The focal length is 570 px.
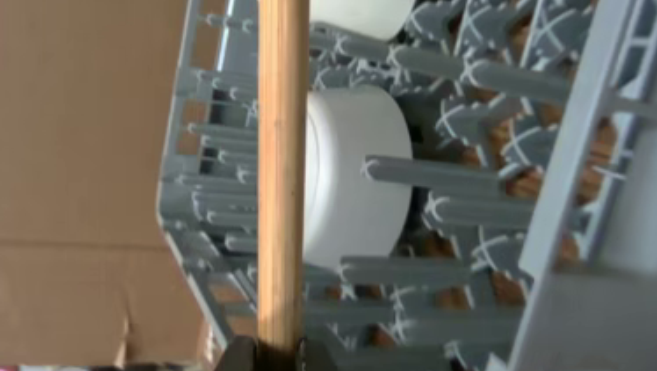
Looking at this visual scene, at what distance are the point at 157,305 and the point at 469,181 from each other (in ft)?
1.620

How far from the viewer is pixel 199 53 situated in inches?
23.65

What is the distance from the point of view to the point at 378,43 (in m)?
0.313

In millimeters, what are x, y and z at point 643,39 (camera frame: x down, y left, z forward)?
(-45, -95, 180)

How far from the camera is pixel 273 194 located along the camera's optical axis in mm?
84

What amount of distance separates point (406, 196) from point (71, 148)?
1.379 ft

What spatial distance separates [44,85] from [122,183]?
0.134 metres

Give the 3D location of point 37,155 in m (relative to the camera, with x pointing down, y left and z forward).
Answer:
(-0.031, 0.306, 0.571)

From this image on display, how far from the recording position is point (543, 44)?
0.278m

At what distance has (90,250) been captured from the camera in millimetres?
623

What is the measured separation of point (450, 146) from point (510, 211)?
10.5cm

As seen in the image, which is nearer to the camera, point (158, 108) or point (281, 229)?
point (281, 229)

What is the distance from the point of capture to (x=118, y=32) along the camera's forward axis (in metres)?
0.578

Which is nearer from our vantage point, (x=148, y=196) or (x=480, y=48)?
(x=480, y=48)

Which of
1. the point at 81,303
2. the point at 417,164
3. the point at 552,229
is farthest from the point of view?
the point at 81,303

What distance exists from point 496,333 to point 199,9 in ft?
1.463

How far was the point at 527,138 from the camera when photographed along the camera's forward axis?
271mm

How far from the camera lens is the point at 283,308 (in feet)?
0.288

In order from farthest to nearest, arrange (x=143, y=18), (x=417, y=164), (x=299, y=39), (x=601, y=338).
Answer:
(x=143, y=18), (x=417, y=164), (x=601, y=338), (x=299, y=39)

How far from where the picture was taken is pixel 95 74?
1.898ft

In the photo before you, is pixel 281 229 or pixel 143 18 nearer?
pixel 281 229

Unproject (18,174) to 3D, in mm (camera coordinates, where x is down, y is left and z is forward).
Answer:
(-11, 324, 567)

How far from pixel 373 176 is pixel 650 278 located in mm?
118
